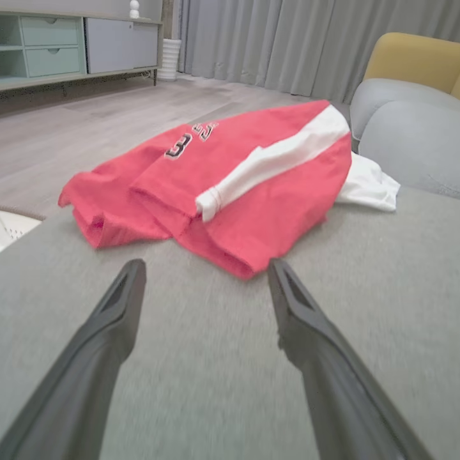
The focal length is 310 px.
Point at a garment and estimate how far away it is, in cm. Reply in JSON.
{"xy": [227, 186], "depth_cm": 23.6}
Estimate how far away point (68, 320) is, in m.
0.19
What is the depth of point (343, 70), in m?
3.20
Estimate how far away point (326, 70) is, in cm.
325.5
